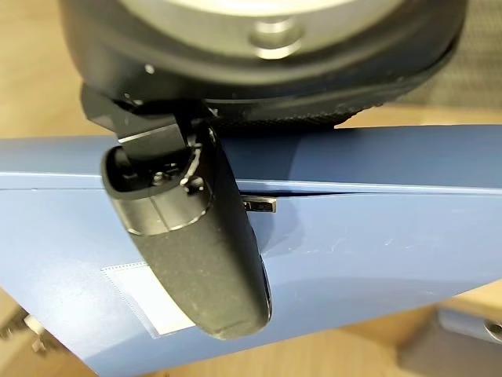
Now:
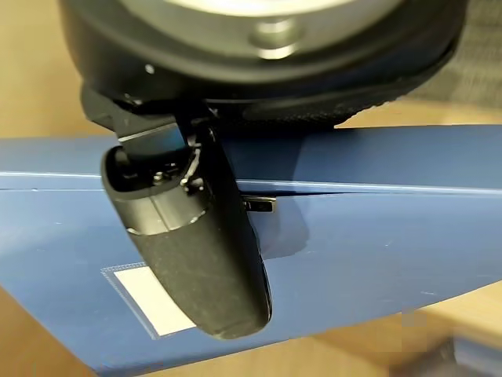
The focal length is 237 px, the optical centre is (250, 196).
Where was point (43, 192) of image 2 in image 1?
moved
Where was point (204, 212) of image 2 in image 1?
on the gripper
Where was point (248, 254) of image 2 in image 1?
on the gripper
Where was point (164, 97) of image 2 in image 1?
on the gripper
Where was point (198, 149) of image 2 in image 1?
on the gripper
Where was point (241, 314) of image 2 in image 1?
on the gripper
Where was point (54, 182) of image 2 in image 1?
moved
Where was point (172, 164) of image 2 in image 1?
on the gripper
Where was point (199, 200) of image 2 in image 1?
on the gripper
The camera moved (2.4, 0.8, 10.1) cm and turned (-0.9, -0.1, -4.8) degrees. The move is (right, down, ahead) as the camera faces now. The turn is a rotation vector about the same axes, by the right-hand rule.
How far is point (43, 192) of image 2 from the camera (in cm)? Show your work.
Match in image 1: it moved, so can't triangulate
Depth ≈ 9.2 cm
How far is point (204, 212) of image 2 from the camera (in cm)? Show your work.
Match in image 1: it moves with the camera, so can't triangulate
Depth ≈ 5.8 cm
